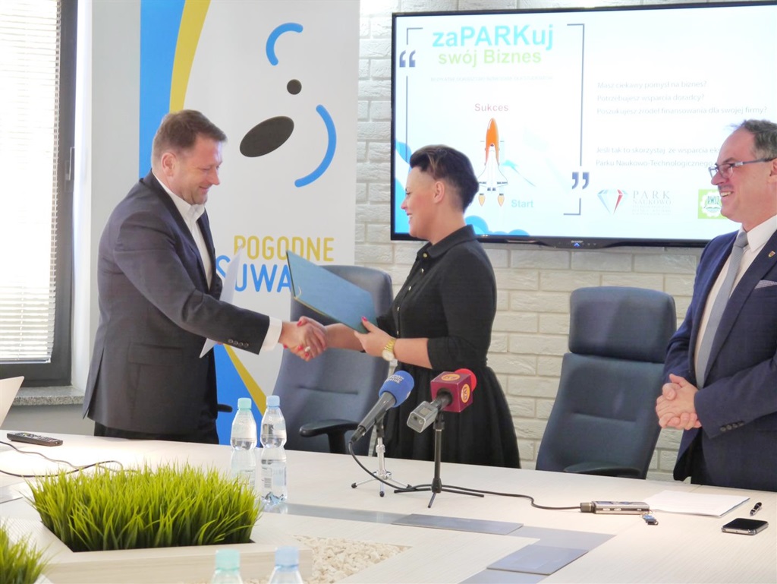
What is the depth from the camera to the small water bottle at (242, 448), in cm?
425.5
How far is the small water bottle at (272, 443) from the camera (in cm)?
429.5
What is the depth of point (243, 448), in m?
4.22
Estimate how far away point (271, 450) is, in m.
4.26
